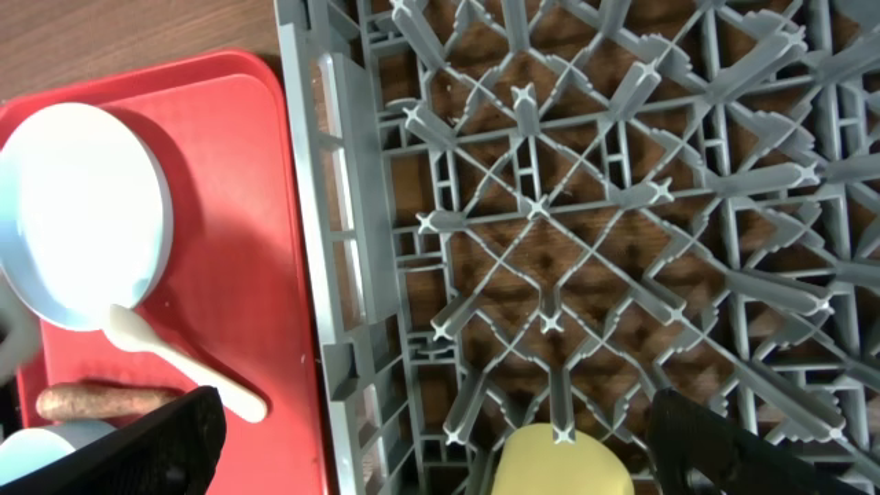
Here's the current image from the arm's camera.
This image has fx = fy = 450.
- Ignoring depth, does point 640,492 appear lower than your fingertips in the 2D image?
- yes
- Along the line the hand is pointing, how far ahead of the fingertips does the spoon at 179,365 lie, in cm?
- 20.5 cm
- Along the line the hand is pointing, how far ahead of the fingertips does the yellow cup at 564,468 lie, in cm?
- 8.9 cm
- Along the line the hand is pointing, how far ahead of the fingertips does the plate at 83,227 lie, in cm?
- 27.6 cm
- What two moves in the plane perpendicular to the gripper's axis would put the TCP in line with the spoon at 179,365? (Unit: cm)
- left 20.3 cm, down 15.8 cm
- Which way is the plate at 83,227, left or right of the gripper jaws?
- left
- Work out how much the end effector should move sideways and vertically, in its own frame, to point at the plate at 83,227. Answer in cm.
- left 30.3 cm, down 7.1 cm
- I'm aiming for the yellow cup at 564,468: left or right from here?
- right
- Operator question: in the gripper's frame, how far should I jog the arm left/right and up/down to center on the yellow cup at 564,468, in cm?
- right 6.6 cm, down 12.8 cm
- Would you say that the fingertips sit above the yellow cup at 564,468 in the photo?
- yes
